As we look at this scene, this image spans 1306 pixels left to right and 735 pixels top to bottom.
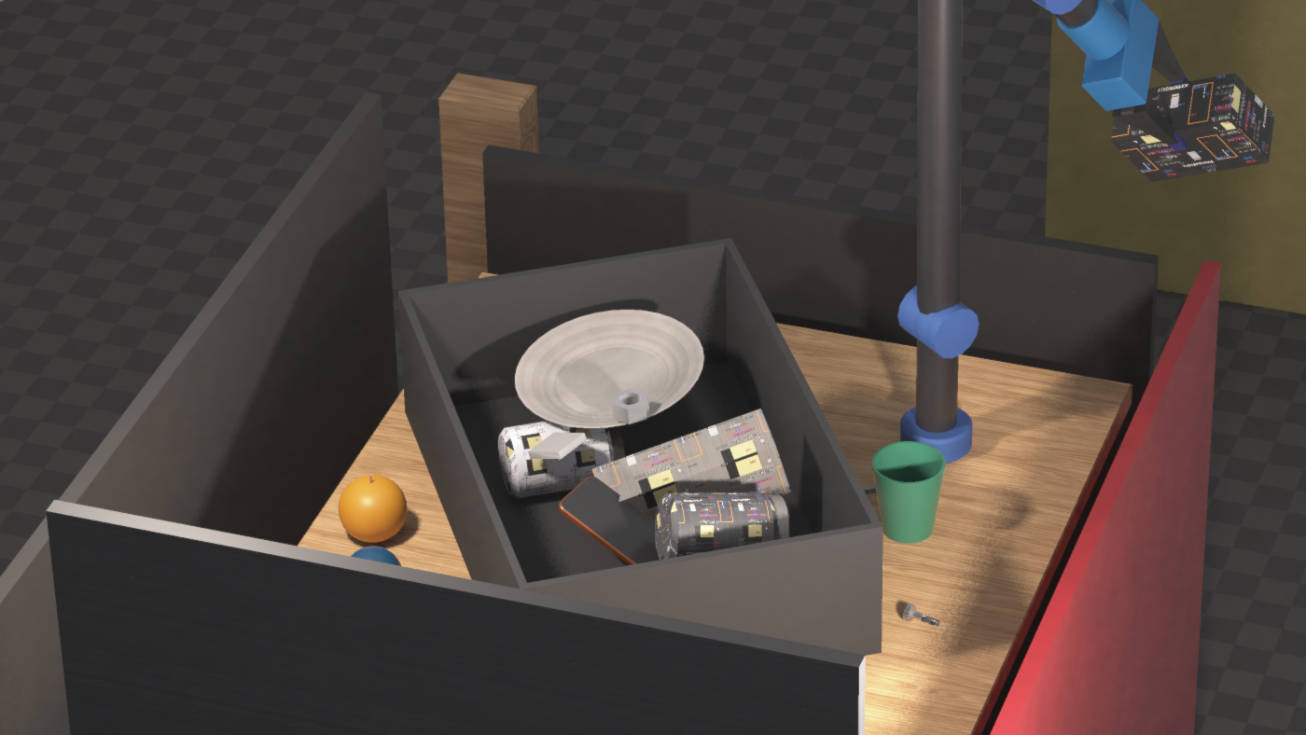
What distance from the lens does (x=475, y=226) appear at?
681.4 cm

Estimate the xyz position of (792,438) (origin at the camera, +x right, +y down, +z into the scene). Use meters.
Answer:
(0.158, 0.081, 5.446)

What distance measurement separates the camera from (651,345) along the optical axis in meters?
5.552

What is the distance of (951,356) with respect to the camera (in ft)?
17.893

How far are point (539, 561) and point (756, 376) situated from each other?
0.373 m

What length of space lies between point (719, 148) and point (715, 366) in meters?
1.904

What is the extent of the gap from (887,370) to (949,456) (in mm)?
206

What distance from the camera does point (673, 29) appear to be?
25.875 feet

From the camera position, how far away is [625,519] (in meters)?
5.268

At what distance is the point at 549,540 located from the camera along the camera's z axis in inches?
213.24

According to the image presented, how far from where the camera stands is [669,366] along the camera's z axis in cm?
551.8

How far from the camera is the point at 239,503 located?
5.579m

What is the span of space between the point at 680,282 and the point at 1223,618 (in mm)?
1255

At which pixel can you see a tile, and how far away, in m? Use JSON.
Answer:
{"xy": [557, 445], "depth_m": 5.400}

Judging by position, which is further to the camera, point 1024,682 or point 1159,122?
point 1159,122

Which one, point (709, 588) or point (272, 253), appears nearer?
point (709, 588)

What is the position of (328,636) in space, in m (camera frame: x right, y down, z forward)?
(-0.319, 0.265, 4.715)

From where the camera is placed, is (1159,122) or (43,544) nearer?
(43,544)

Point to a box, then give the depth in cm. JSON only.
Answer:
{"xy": [1206, 128], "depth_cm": 549.5}
